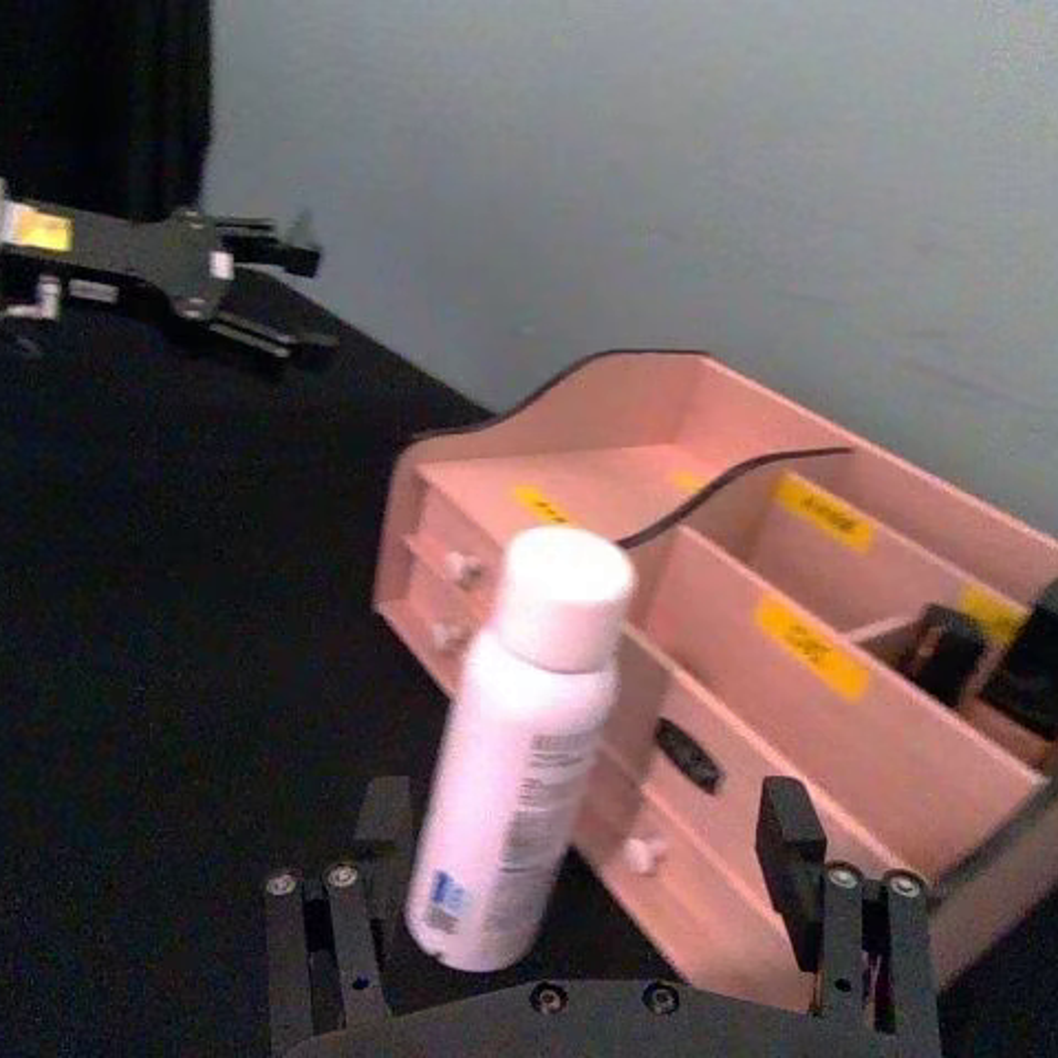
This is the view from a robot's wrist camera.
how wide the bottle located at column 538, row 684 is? Somewhere near 4.1 cm.
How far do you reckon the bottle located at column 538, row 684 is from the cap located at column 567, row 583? The distance is about 2.9 cm.
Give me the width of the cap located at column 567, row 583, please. About 3.2 cm.
